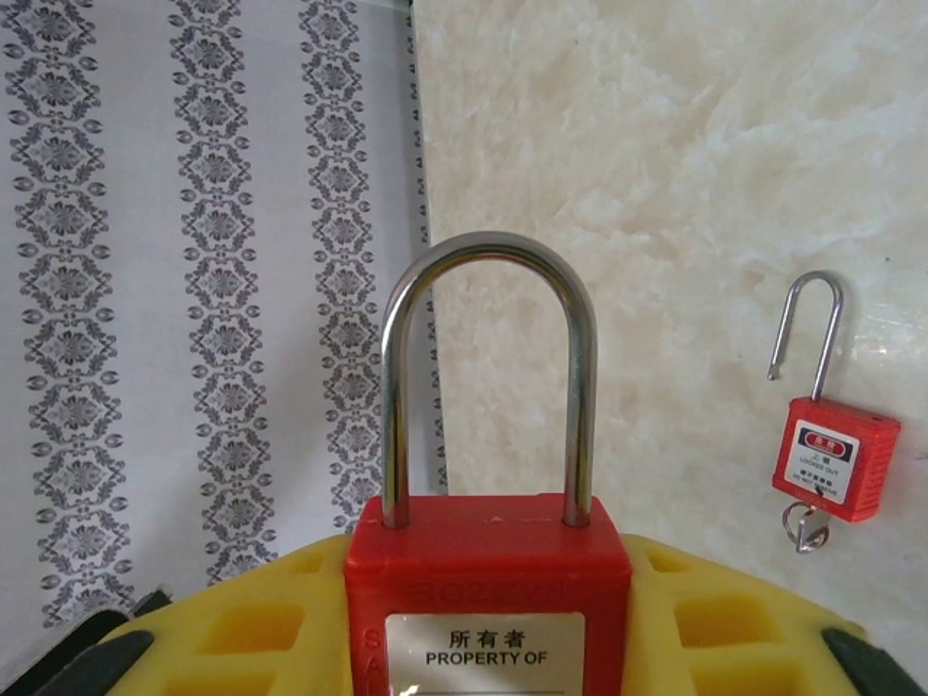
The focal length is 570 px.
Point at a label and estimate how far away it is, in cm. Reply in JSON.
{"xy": [440, 653], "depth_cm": 7.7}
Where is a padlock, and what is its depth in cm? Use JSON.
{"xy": [482, 593], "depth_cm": 7.5}
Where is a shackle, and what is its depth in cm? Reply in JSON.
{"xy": [469, 247], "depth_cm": 8.0}
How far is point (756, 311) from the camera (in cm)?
29.6
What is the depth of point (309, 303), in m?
0.633
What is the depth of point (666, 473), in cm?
35.5
